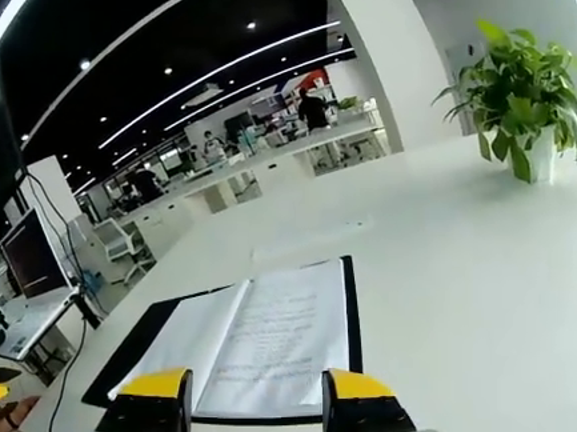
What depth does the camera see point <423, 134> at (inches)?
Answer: Around 101.1 in
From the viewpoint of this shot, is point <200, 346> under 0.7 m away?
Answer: Yep
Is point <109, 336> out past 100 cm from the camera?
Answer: Nope
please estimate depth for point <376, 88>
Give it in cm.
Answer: Around 268.3 cm
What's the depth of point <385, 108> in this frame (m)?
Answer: Around 2.699 m
